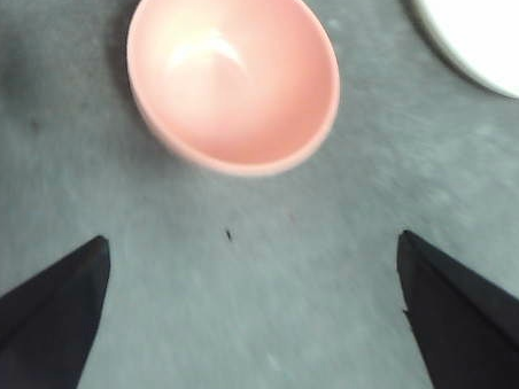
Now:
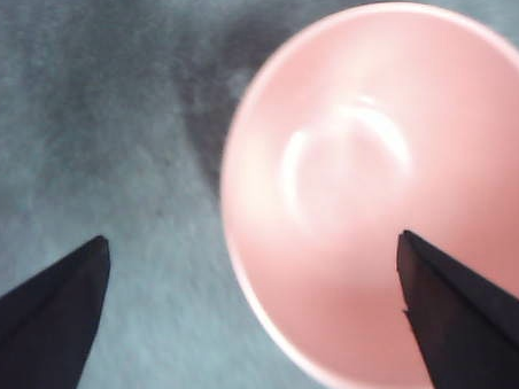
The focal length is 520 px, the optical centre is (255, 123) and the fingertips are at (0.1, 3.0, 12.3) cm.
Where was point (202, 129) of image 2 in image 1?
[113, 56]
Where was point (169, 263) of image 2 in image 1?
[91, 137]
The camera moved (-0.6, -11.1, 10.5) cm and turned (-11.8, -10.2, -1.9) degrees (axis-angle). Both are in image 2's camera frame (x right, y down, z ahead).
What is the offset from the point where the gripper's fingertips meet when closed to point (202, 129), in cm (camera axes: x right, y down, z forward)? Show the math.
In image 1: (113, 56)
Lens distortion: small
Corrected for the turn = (113, 56) rotated by (11.8, 10.2, 1.9) degrees = (209, -57)
Disparity in y = -57 - 129 = -186 px
Pixels from centre = -57 - 123 = -180 px
Depth = (focal length * move down - pixels from centre * move ahead) / disparity = (520 * (-11.1) - (-180) * 10.5) / (-186) = (-5772 - (-1890)) / (-186) = -3882 / (-186) = 20.9 cm
Right of the camera = (x - centre x) * depth / focal length = (202 - 255) * 20.9 / 520 = -2.1 cm
Down from the camera = (y - centre y) * depth / focal length = (129 - 123) * 20.9 / 520 = 0.2 cm
Offset = (right, down, depth) - fingertips = (-2.1, 0.2, 20.9) - (0.1, 3.0, 12.3) = (-2.2, -2.8, 8.6) cm
Between the fingers? no
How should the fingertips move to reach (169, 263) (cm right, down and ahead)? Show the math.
In image 1: (91, 137)
Lens distortion: small
Corrected for the turn = (91, 137) rotated by (11.8, 10.2, 1.9) degrees = (188, 26)
Disparity in y = 26 - 263 = -237 px
Pixels from centre = 26 - 123 = -97 px
Depth = (focal length * move down - pixels from centre * move ahead) / disparity = (520 * (-11.1) - (-97) * 10.5) / (-237) = (-5772 - (-1018.5)) / (-237) = -4753.5 / (-237) = 20.1 cm
Right of the camera = (x - centre x) * depth / focal length = (169 - 255) * 20.1 / 520 = -3.3 cm
Down from the camera = (y - centre y) * depth / focal length = (263 - 123) * 20.1 / 520 = 5.4 cm
Offset = (right, down, depth) - fingertips = (-3.3, 5.4, 20.1) - (0.1, 3.0, 12.3) = (-3.4, 2.4, 7.8) cm
Between the fingers? no
